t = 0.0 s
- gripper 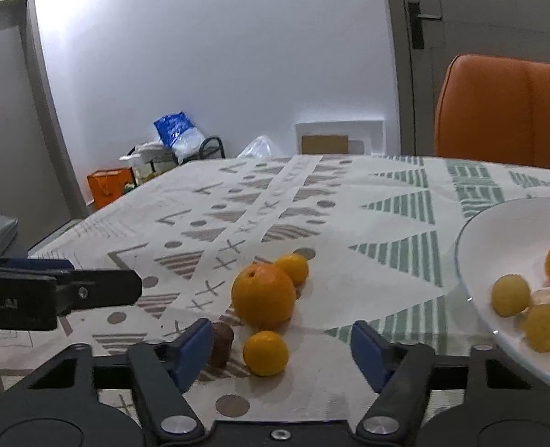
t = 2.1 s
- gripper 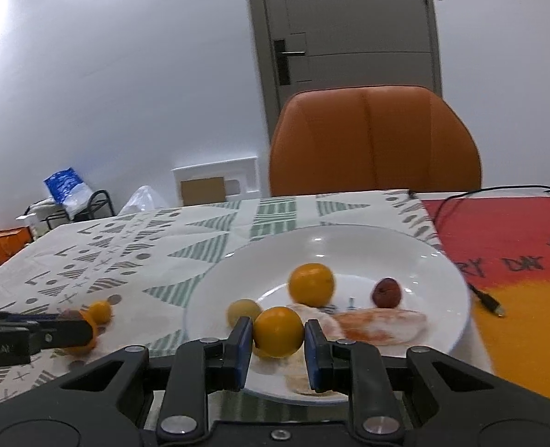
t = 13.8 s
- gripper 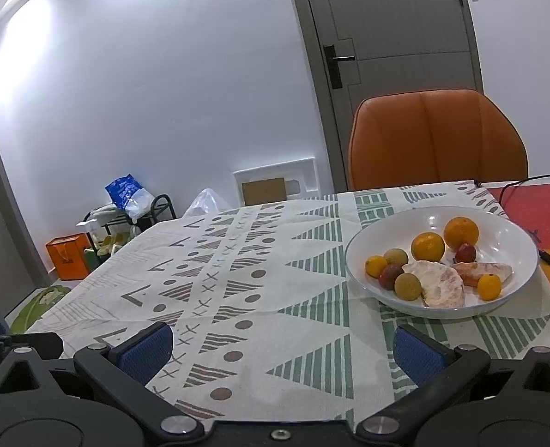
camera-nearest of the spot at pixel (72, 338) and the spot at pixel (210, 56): spot at pixel (72, 338)
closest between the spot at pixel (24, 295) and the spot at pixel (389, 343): spot at pixel (389, 343)
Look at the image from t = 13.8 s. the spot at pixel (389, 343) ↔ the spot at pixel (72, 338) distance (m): 0.4
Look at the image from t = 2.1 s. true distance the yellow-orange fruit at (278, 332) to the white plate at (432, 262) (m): 0.2
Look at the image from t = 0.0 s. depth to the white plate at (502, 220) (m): 0.2
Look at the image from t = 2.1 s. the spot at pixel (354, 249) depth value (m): 0.3
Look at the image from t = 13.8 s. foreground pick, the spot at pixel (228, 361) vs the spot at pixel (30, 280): spot at pixel (228, 361)
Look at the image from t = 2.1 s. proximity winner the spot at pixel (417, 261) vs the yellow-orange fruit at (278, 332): yellow-orange fruit at (278, 332)
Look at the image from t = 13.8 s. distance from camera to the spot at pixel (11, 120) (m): 2.1
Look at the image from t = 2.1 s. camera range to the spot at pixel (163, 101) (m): 1.7
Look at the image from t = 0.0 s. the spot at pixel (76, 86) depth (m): 2.2
